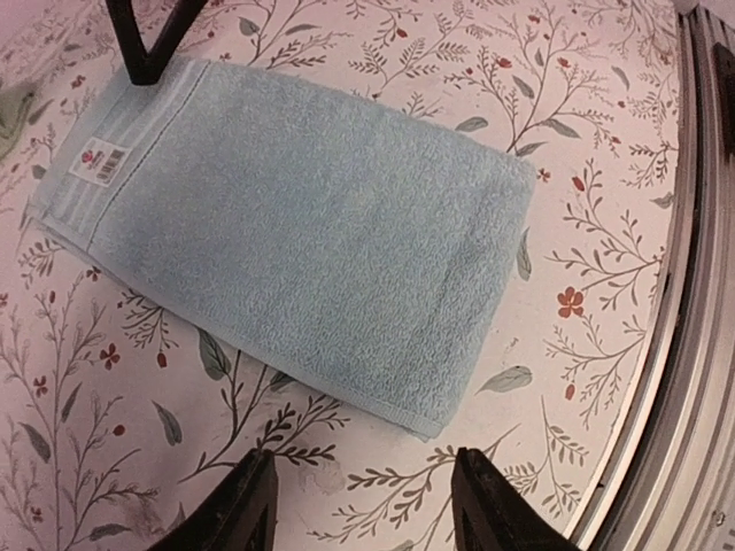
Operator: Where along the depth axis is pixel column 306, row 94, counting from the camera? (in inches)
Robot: Around 9.2 inches.
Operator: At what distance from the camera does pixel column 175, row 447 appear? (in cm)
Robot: Estimated at 17.3 centimetres.
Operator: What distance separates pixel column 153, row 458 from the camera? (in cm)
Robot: It's about 17.0 centimetres away.
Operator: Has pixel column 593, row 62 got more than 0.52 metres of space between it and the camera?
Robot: No
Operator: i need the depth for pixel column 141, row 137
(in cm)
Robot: Around 22.9 centimetres.
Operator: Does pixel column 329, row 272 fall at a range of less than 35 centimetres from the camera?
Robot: Yes
